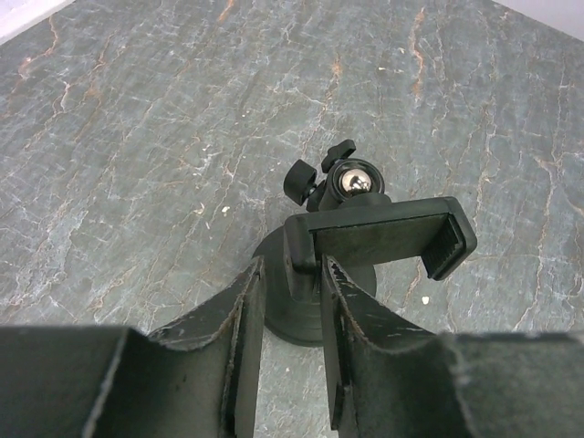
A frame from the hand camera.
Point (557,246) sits 35.3 cm from the camera.
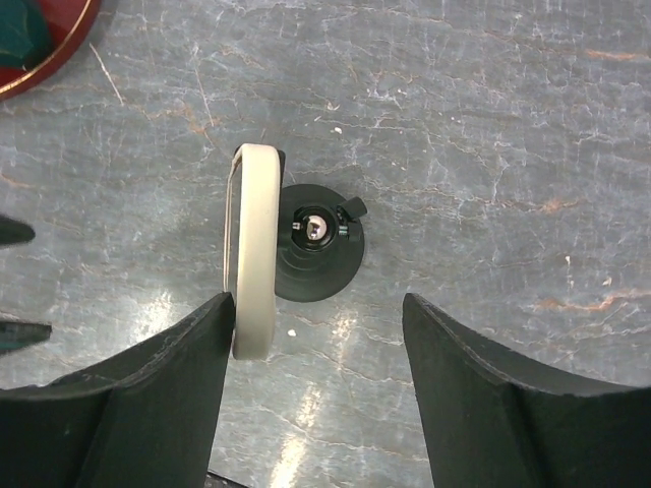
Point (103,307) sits 37.3 cm from the camera.
